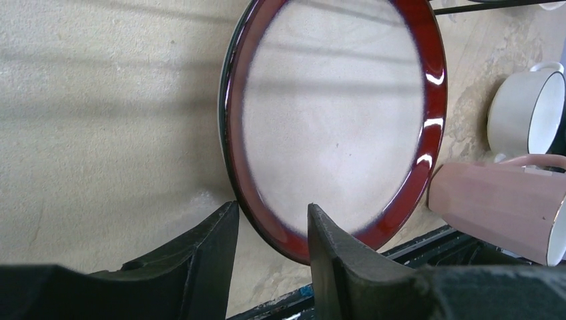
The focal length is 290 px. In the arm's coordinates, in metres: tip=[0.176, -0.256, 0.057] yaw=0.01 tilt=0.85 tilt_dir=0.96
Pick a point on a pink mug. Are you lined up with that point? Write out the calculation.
Pink mug: pixel (498, 200)
Where the gripper would land if lowered vertically: (256, 200)
Error right in the picture ≈ 0.225 m
Error up in the picture ≈ -0.028 m
Picture right, in the arm's axes = (cos(yaw), sin(yaw)) = (cos(0.01), sin(0.01)) = (1.000, 0.010)
Picture up, in the arm's axes = (-sin(yaw), cos(yaw)) = (-0.010, 1.000)
Move = error right · picture right + error up · picture up = 0.225 · (1.000, 0.010) + (-0.028) · (-0.010, 1.000) = (0.225, -0.026) m
Target = tip + move = (0.176, -0.256) + (0.225, -0.026) = (0.401, -0.282) m
Distance to move = √(0.225² + (-0.026)²) = 0.226 m
Lined up (within 0.02 m)? 0.226 ≥ 0.02, so no
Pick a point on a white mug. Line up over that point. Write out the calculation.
White mug: pixel (527, 105)
Where the gripper would land if lowered vertically: (256, 200)
Error right in the picture ≈ 0.328 m
Error up in the picture ≈ 0.059 m
Picture right, in the arm's axes = (cos(yaw), sin(yaw)) = (cos(0.01), sin(0.01)) = (1.000, 0.010)
Picture up, in the arm's axes = (-sin(yaw), cos(yaw)) = (-0.010, 1.000)
Move = error right · picture right + error up · picture up = 0.328 · (1.000, 0.010) + 0.059 · (-0.010, 1.000) = (0.327, 0.062) m
Target = tip + move = (0.176, -0.256) + (0.327, 0.062) = (0.503, -0.194) m
Distance to move = √(0.327² + 0.062²) = 0.333 m
Lined up before moving (within 0.02 m)? 0.333 ≥ 0.02, so no
